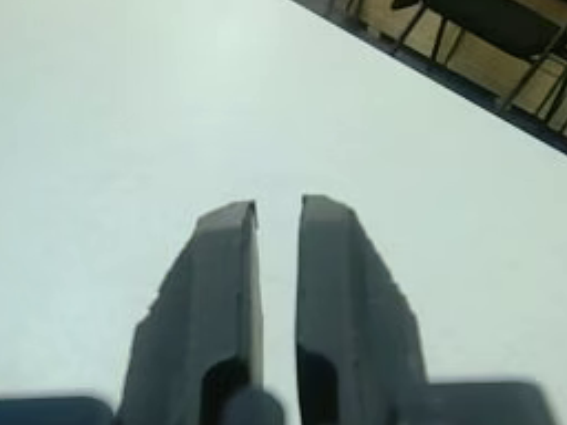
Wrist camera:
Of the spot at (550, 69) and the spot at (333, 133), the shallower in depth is the spot at (333, 133).
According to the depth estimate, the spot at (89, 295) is 29.5 cm from the camera.
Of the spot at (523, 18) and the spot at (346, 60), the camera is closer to the spot at (346, 60).
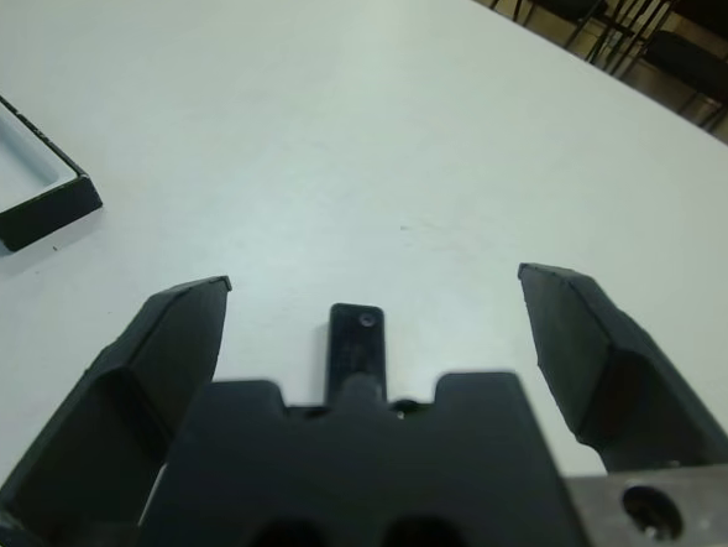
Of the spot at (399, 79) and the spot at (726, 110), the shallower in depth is the spot at (399, 79).
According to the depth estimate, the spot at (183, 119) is 26.3 cm from the camera.
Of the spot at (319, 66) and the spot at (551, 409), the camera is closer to the spot at (551, 409).
